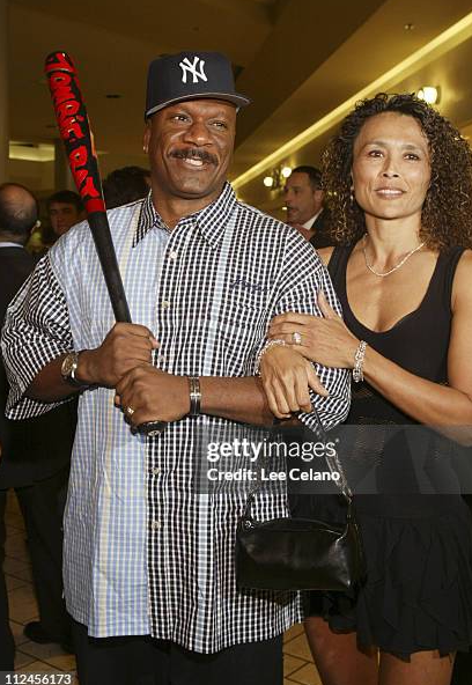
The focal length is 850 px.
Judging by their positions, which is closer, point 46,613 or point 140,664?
point 140,664

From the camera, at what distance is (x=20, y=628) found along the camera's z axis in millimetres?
3433

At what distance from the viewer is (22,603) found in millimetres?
3707

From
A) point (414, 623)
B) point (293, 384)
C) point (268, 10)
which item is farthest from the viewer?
point (268, 10)

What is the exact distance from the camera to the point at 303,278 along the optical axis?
1616 millimetres

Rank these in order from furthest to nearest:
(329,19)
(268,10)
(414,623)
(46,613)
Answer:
1. (268,10)
2. (329,19)
3. (46,613)
4. (414,623)

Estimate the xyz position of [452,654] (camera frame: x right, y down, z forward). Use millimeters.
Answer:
(460, 662, 1801)

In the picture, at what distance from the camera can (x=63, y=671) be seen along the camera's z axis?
3043 millimetres

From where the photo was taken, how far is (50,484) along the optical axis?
3250 millimetres

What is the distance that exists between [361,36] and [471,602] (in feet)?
19.9

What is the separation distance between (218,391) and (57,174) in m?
14.9

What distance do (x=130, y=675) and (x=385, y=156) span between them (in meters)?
1.24

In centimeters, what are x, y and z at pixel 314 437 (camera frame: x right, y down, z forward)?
(16, 20, 177)

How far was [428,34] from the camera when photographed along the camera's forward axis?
700 cm

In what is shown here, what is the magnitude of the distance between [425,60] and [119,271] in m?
6.62

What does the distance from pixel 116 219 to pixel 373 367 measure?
0.61 metres

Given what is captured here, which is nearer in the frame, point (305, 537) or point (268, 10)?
point (305, 537)

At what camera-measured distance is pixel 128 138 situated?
1574 centimetres

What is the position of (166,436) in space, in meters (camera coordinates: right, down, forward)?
(-0.13, 0.18, 1.59)

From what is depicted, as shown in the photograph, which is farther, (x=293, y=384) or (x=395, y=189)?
(x=395, y=189)

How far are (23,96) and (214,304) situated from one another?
37.1 feet

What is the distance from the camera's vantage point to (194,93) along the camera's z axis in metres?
1.62

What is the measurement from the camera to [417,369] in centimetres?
182
